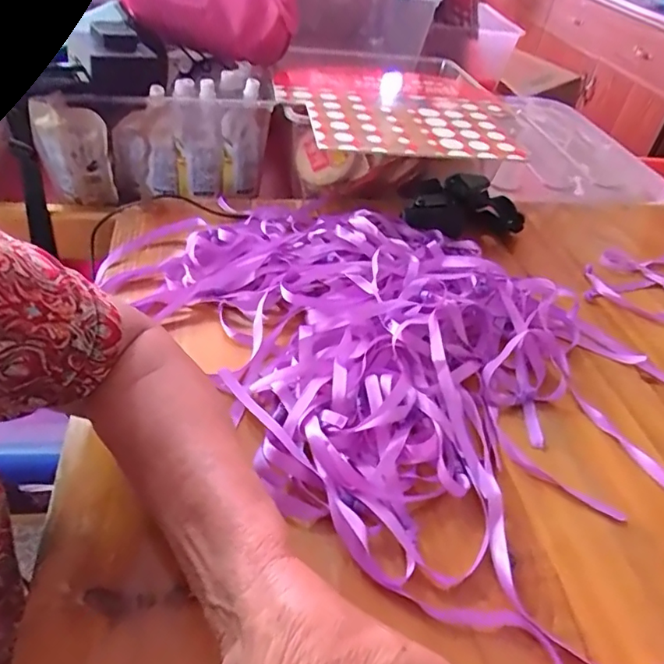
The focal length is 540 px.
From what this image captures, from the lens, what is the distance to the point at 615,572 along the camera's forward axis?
13.12 inches

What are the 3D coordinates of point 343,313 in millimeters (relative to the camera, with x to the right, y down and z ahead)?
(9, -15, 445)

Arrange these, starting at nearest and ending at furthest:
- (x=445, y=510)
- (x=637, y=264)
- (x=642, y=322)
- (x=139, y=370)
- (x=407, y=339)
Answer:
(x=139, y=370) → (x=445, y=510) → (x=407, y=339) → (x=642, y=322) → (x=637, y=264)

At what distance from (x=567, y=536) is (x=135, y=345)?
30.0 centimetres

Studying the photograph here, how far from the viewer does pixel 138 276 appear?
0.526 m

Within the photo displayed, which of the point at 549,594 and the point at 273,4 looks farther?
the point at 273,4

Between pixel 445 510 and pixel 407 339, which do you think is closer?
pixel 445 510

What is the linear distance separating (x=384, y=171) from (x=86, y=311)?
0.498m

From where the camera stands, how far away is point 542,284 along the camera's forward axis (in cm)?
48.5

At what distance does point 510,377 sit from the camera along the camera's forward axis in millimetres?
443

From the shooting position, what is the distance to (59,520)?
1.071 feet

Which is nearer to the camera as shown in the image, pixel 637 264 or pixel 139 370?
pixel 139 370

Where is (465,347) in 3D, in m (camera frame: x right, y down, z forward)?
(0.110, 0.013, 0.439)

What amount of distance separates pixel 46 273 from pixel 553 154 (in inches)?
33.55

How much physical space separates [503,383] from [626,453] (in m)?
0.101

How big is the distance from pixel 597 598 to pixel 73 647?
0.965ft

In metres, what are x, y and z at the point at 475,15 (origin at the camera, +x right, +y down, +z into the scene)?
(0.306, -0.672, 1.139)

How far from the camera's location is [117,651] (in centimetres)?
27.5

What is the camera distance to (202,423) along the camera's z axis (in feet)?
0.937

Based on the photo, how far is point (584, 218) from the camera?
735mm

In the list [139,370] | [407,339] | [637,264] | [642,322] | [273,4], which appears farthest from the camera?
[273,4]

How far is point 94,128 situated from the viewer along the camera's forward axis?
61.4 centimetres

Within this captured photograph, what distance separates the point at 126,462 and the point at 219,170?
471 millimetres
